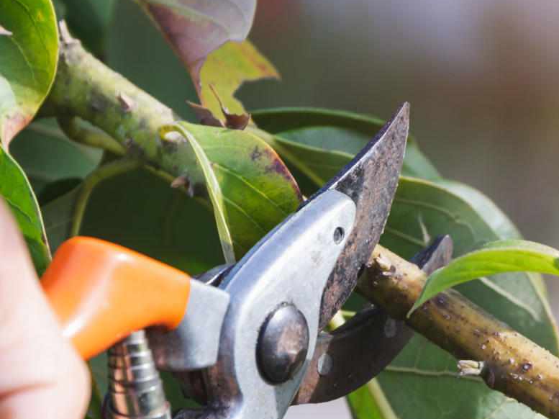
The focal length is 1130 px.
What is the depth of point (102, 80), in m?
0.292
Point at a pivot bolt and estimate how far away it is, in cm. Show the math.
Pixel: (283, 344)
Opposite edges: (275, 383), (290, 303)
Size in the image = √((290 - 275)² + (383 - 303)²) = 81 px
Physical size ≈ 1.7 cm
Distance = focal length · physical size / size in the image = 1130 · 1.7 / 81 = 23.7 cm
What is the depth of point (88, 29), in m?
0.389
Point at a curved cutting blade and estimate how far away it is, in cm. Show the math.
Pixel: (368, 203)
Opposite edges: (321, 327), (406, 102)
Size in the image = √((406 - 321)² + (327 - 102)²) = 241 px
Physical size ≈ 5.6 cm
Distance = focal length · physical size / size in the image = 1130 · 5.6 / 241 = 26.3 cm
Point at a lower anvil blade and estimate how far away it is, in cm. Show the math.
Pixel: (362, 343)
Opposite edges: (308, 402), (452, 242)
Size in the image = √((452 - 308)² + (402 - 242)²) = 215 px
Physical size ≈ 5.2 cm
Distance = focal length · physical size / size in the image = 1130 · 5.2 / 215 = 27.3 cm
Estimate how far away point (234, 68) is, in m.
0.337
